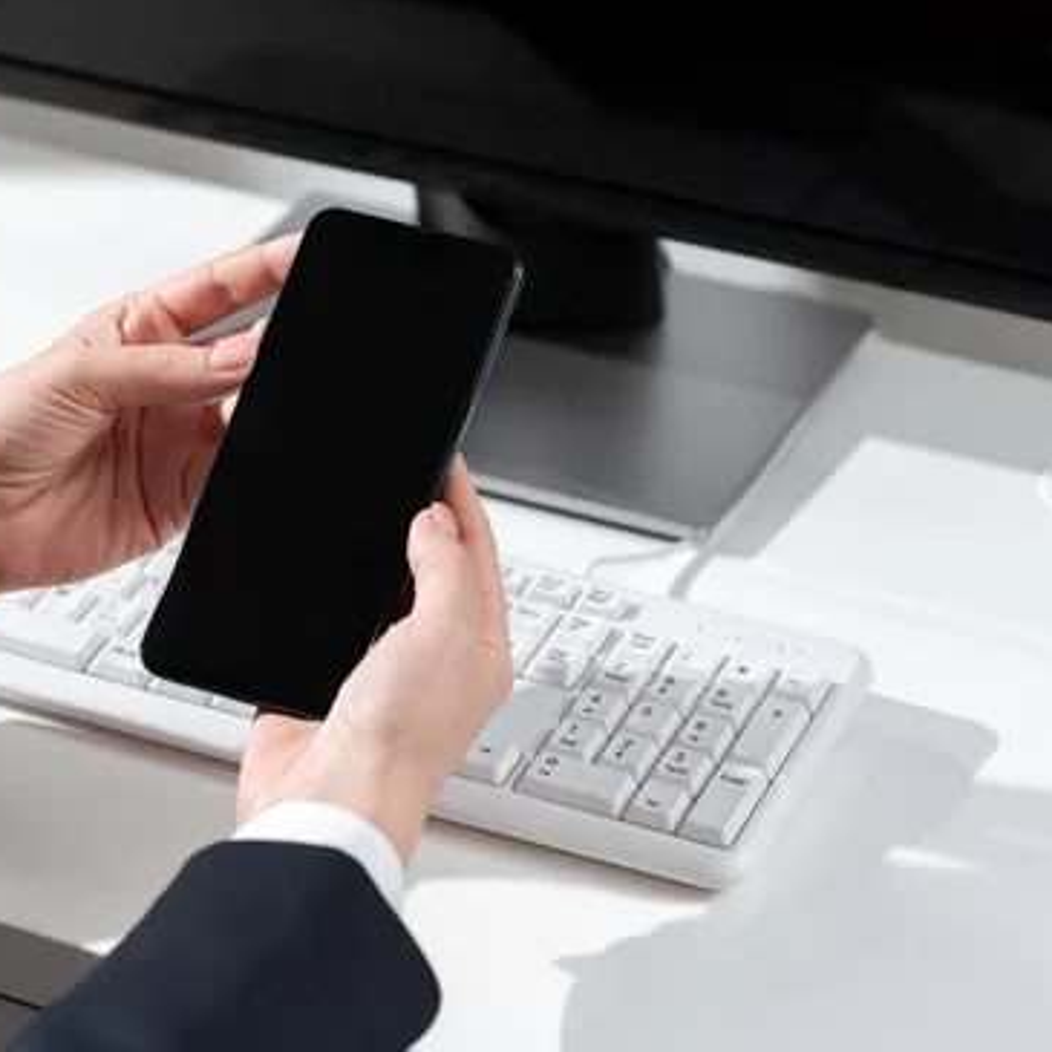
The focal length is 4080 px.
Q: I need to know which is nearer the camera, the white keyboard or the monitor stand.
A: That would be the white keyboard.
